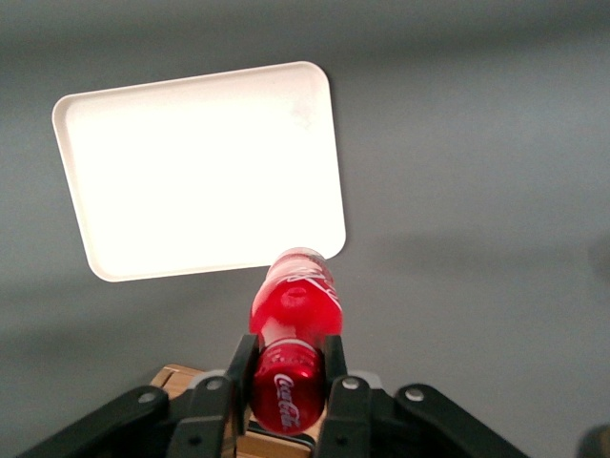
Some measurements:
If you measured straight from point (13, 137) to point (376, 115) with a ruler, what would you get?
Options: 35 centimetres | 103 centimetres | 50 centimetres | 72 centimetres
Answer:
50 centimetres
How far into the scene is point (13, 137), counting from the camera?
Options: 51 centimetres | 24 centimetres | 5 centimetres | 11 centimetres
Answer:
51 centimetres
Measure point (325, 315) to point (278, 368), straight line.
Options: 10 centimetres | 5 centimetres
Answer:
5 centimetres
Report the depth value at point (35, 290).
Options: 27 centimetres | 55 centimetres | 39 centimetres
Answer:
55 centimetres
